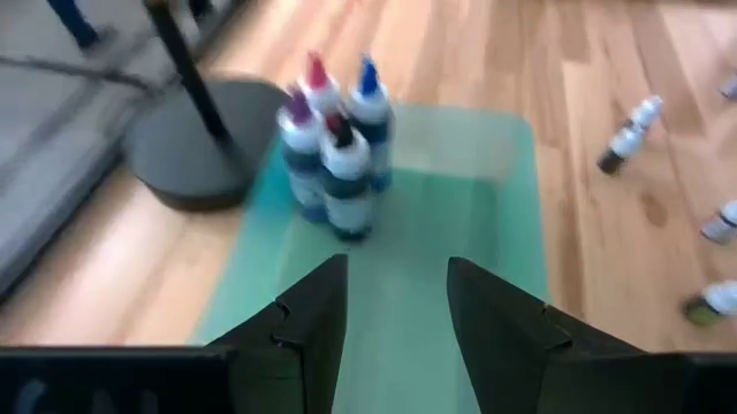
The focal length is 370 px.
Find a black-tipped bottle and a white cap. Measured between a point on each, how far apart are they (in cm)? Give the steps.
Black-tipped bottle: pixel (343, 148), depth ≈ 23.3 cm
White cap: pixel (646, 113), depth ≈ 32.8 cm
Difference in the image plane ≈ 26.6 cm
Depth difference = 32.8 - 23.3 = 9.5 cm
Total distance = sqrt(difference in the image plane^2 + depth difference^2) = sqrt(26.6^2 + 9.5^2) = 28.2 cm
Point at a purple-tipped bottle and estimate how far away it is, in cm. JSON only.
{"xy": [303, 130], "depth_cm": 24.3}
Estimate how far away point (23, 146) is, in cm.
161.9
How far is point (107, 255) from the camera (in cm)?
29.8
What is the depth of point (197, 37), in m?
0.448
